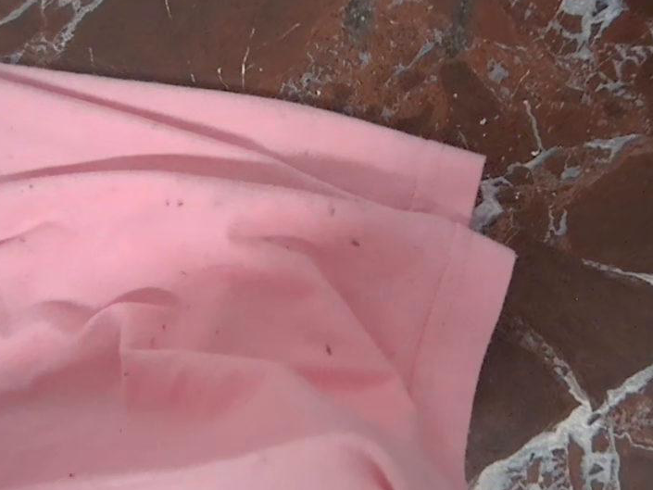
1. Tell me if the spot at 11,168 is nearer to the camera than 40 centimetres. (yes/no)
yes
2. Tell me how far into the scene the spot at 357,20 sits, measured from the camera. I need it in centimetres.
It's about 25.3 centimetres away.
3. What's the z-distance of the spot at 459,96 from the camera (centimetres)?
About 24.4 centimetres from the camera.
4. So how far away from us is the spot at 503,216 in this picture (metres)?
It's 0.237 metres away.
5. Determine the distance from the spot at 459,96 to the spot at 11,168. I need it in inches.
About 7.0 inches.
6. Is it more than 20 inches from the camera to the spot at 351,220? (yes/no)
no
